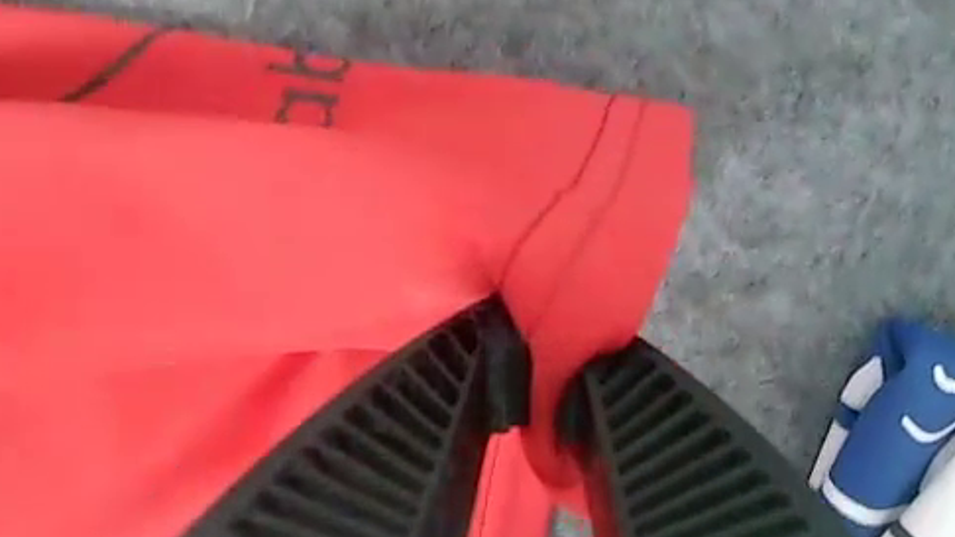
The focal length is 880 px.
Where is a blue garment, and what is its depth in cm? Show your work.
Position in the image: (922, 378)
Endpoints: (850, 380), (938, 449)
Size in the image = √((938 − 850)² + (449 − 380)²) = 112 px
Physical size ≈ 2.6 cm
Distance from the camera = focal length × physical size ÷ size in the image = 880 × 2.6 ÷ 112 = 20.4 cm
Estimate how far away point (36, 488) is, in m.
0.18
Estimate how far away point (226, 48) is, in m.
0.19
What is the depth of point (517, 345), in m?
0.12
